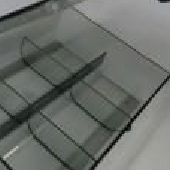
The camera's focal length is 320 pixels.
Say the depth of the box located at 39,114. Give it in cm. 26.5
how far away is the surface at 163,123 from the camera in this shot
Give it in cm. 32.5
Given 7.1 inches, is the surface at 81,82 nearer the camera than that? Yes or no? no
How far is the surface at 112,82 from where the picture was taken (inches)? 13.3
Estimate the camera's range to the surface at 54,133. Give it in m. 0.260
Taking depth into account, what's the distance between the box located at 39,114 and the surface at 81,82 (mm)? 67
